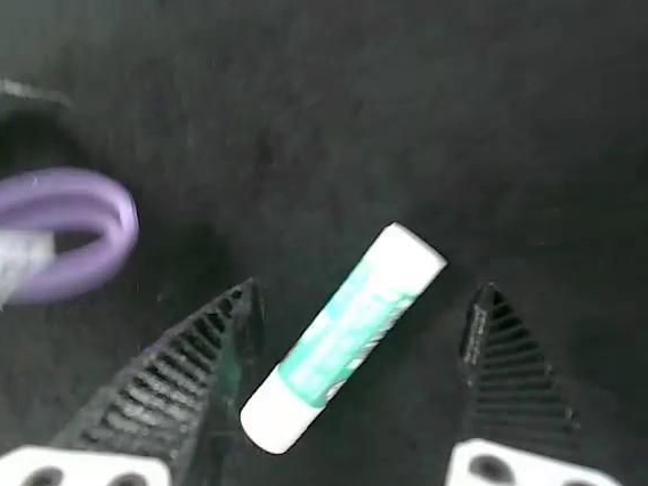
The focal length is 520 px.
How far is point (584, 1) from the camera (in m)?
0.150
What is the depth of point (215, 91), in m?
0.200
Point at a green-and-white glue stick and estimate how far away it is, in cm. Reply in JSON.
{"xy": [340, 334], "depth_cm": 15.8}
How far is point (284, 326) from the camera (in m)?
0.185
